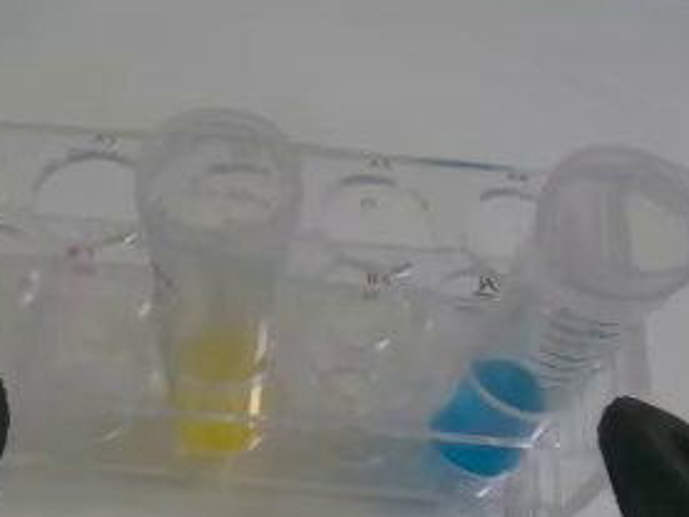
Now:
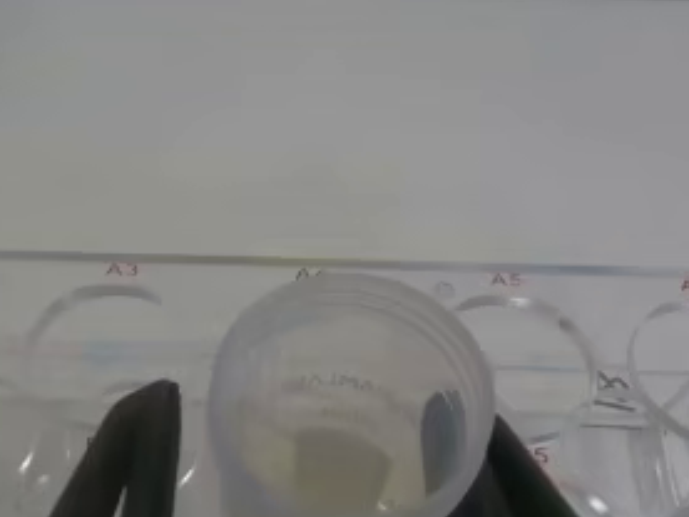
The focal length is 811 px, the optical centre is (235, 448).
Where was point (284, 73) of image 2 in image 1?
[254, 23]
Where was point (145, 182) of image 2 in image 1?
[132, 103]
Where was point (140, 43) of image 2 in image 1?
out of view
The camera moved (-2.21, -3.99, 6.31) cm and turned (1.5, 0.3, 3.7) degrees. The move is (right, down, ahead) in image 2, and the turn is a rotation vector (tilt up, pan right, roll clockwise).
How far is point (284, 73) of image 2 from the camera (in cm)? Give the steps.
In image 1: (254, 23)
Lens distortion: small
Corrected for the turn = (254, 23) rotated by (-1.5, -0.3, -3.7) degrees = (223, 50)
Parallax in x = 223 - 284 = -61 px
Pixels from centre = 223 - 235 = -12 px
Depth = (focal length × move right - pixels from centre × move ahead) / parallax = (811 × (-2.21) - (-12) × 6.31) / (-61) = (-1792.31 - (-75.72)) / (-61) = -1716.59 / (-61) = 28.1 cm
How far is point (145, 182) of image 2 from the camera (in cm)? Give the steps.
In image 1: (132, 103)
Lens distortion: small
Corrected for the turn = (132, 103) rotated by (-1.5, -0.3, -3.7) degrees = (108, 135)
Parallax in y = 135 - 182 = -47 px
Pixels from centre = 135 - 448 = -313 px
Depth = (focal length × move down - pixels from centre × move ahead) / parallax = (811 × (-3.99) - (-313) × 6.31) / (-47) = (-3235.89 - (-1975.03)) / (-47) = -1260.86 / (-47) = 26.8 cm
